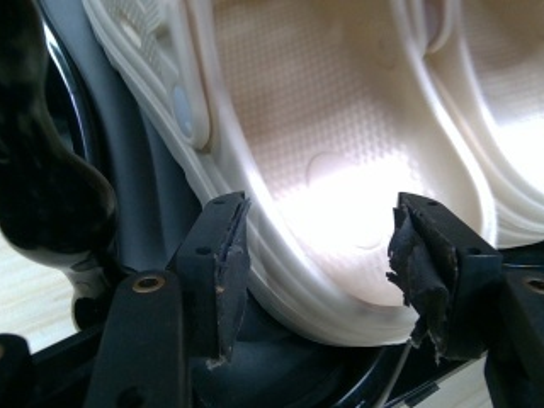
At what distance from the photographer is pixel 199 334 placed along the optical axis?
0.07 m

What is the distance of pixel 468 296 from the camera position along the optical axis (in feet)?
0.23

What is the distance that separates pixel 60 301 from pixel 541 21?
35.3cm

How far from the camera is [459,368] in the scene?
233 mm

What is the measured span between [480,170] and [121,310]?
128 millimetres

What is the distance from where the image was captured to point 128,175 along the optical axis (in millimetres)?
164

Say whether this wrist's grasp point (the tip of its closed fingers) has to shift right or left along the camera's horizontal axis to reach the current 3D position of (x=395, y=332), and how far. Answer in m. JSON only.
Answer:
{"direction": "right", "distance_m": 0.026}

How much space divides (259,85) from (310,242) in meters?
0.06

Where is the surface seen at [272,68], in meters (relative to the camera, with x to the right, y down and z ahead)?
(0.000, -0.054, 0.146)

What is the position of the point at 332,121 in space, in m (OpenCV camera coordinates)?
(0.024, -0.032, 0.144)

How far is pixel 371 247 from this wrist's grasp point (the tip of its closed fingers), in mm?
27

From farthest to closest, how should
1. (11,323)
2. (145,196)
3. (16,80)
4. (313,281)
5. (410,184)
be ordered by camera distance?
1. (11,323)
2. (145,196)
3. (410,184)
4. (313,281)
5. (16,80)

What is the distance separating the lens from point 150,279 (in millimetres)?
69

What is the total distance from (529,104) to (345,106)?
0.326ft

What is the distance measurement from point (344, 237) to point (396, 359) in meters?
0.05

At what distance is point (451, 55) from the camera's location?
148mm

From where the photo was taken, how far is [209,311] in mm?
73

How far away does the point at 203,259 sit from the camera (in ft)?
0.23

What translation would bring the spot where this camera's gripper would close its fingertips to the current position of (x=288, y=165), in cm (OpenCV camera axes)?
(-0.9, -2.2, 2.6)

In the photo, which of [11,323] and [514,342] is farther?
[11,323]

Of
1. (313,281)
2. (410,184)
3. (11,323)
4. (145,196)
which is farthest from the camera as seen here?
(11,323)

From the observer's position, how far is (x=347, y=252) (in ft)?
0.42

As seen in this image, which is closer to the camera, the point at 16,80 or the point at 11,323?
the point at 16,80

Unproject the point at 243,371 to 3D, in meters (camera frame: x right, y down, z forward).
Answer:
(-0.010, 0.060, 0.133)

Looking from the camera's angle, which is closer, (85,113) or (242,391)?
(242,391)

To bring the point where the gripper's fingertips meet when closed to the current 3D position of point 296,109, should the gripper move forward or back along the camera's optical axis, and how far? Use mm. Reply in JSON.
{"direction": "forward", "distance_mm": 32}

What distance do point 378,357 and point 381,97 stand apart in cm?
10.0
